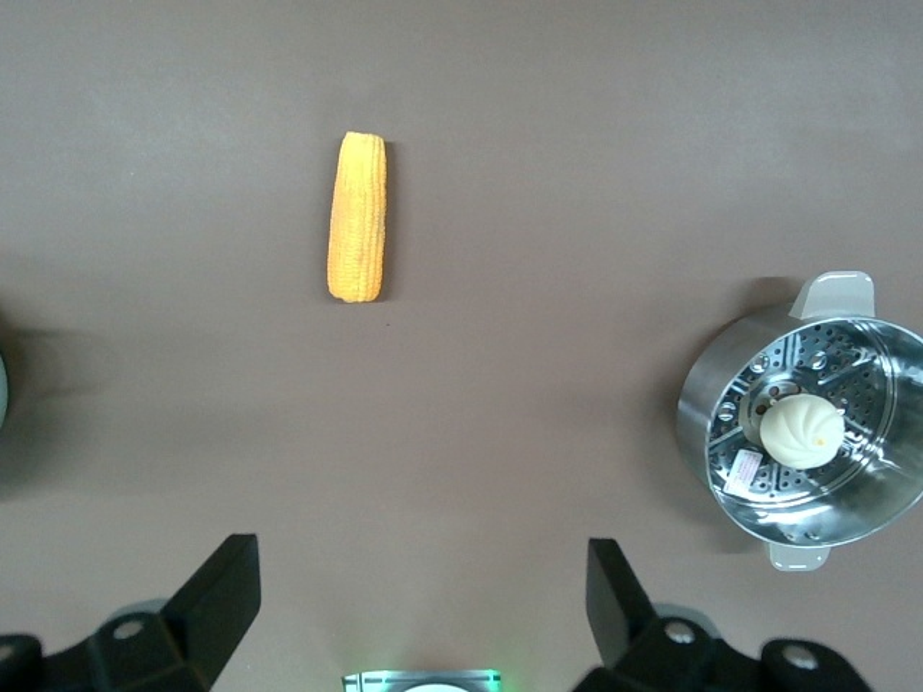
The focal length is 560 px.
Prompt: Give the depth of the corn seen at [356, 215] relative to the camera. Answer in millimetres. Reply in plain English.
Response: From the viewpoint of this photo, the corn seen at [356, 215] is 508 millimetres away.

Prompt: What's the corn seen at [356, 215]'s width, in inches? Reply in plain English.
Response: Measured across, the corn seen at [356, 215] comes to 1.9 inches.

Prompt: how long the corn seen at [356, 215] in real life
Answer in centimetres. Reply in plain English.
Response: The real-world length of the corn seen at [356, 215] comes to approximately 15.3 centimetres.

